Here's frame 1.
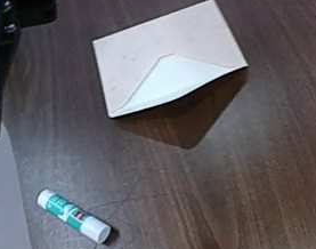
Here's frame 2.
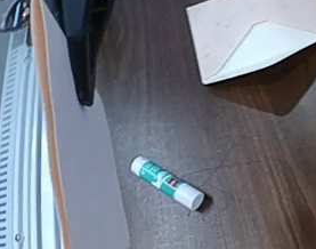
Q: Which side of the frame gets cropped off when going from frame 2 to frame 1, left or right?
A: left
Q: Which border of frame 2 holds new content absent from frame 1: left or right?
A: left
